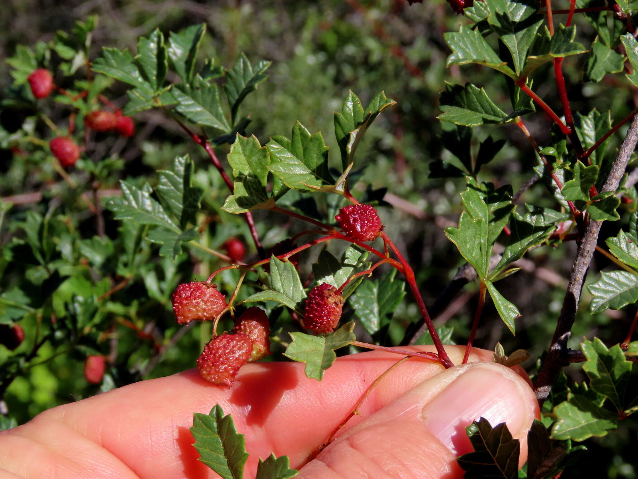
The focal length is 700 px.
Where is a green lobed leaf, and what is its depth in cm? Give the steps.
Position in the image: (481, 223)
Edge pixels: (472, 265), (490, 183)
Size in pixels = sqrt((490 - 472)^2 + (265 - 183)^2) = 84 px
Real size ≈ 1.3 cm
Distance = focal length * real size / size in pixels = 700 * 1.3 / 84 = 10.8 cm
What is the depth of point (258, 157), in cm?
11.0
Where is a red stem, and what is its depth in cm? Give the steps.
Position in the image: (475, 322)
Edge pixels: (464, 363), (484, 283)
Size in pixels = sqrt((484 - 464)^2 + (363 - 283)^2) = 82 px
Real size ≈ 1.4 cm
Distance = focal length * real size / size in pixels = 700 * 1.4 / 82 = 12.0 cm
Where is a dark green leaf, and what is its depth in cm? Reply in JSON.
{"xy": [319, 349], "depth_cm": 10.6}
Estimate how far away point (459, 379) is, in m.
0.12
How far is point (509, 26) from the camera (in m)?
0.10
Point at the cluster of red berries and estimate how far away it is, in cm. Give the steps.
Position in the image: (225, 343)
Edge pixels: (183, 283), (247, 361)
Size in pixels = sqrt((247 - 183)^2 + (361 - 283)^2) = 101 px
Real size ≈ 1.7 cm
Distance = focal length * real size / size in pixels = 700 * 1.7 / 101 = 11.8 cm
